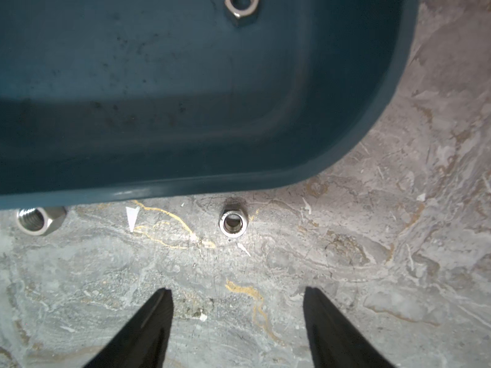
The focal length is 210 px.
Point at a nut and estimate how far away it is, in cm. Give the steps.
Location: (41, 220)
Opposite edges: (16, 222), (63, 220)
Size in pixels = √((63 − 16)² + (222 − 220)²) = 47 px
True size ≈ 3.4 cm
Distance from the camera = focal length × true size / size in pixels = 210 × 3.4 / 47 = 15.2 cm
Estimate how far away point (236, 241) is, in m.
0.152
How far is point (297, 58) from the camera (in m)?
0.120
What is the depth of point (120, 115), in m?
0.128
